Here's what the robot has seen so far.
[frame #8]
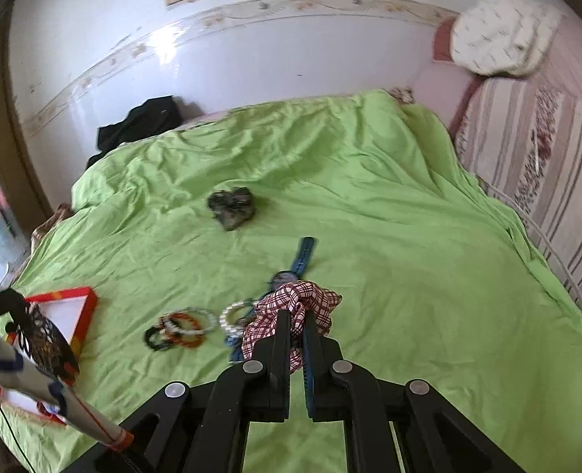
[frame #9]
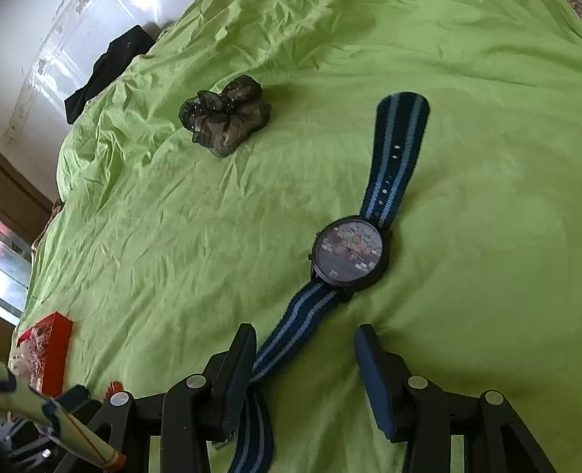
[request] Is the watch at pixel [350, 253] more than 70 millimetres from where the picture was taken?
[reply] yes
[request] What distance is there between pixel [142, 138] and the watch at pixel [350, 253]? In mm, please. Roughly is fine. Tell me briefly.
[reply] About 413 millimetres.
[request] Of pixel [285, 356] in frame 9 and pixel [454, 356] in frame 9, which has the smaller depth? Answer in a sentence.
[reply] Pretty sure it's pixel [454, 356] in frame 9.
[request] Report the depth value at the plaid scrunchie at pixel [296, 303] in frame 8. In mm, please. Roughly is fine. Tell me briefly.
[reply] Maybe 132 millimetres.
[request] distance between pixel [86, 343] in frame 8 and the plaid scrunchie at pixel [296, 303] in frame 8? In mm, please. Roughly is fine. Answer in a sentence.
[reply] The distance is about 393 millimetres.
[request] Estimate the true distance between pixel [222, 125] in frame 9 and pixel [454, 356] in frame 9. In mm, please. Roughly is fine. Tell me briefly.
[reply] About 256 millimetres, straight-line.
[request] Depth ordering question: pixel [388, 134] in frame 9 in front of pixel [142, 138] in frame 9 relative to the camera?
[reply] yes
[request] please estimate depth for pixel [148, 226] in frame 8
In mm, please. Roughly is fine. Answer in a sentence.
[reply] It's about 539 millimetres away.
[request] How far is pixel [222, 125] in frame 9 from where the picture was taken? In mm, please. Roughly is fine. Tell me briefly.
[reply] Depth: 239 millimetres.
